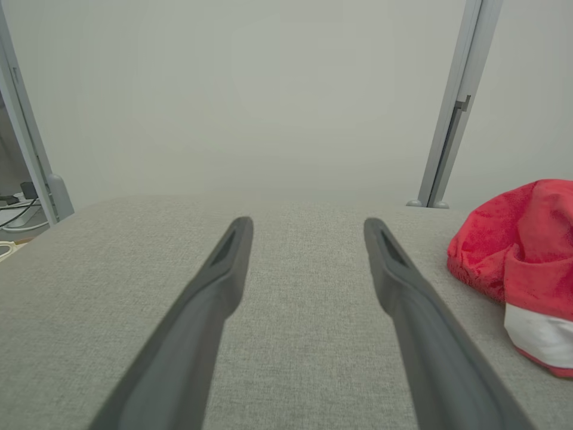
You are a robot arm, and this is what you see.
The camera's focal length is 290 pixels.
- Depth of point (149, 78) from the viewer (millimeters)? Number only.
= 661
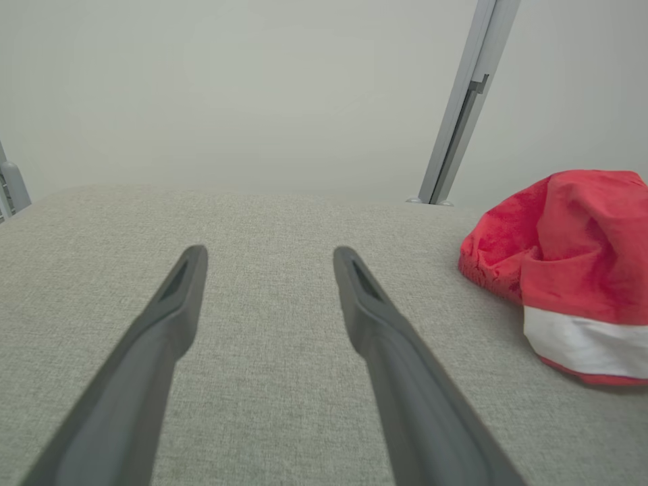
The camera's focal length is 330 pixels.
- Depth of point (28, 333) from the viewer (millimeters)? Number only.
= 200
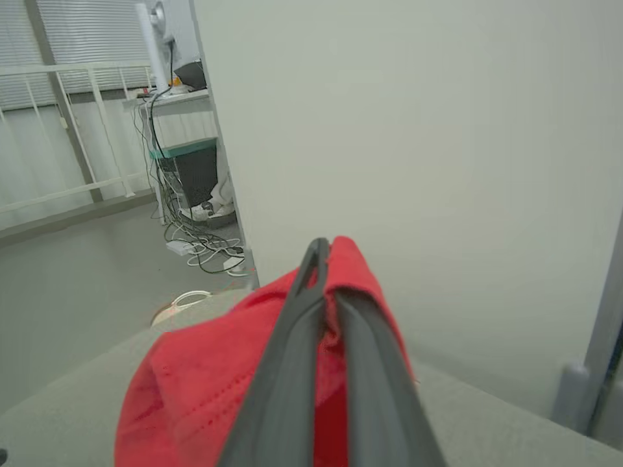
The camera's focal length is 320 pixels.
- Depth of point (472, 119) from the viewer (millimeters)? Number only.
= 483
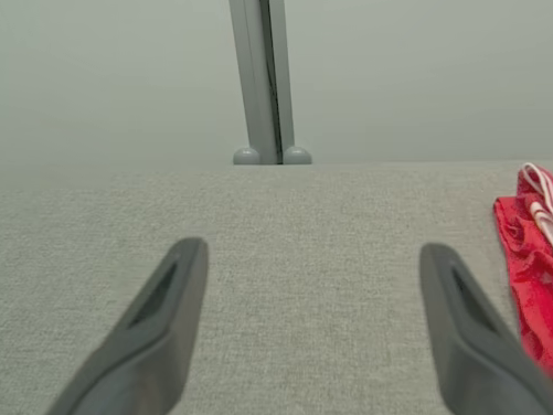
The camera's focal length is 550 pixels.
- Depth of point (246, 229) from the viewer (millimeters)? Number only.
= 353
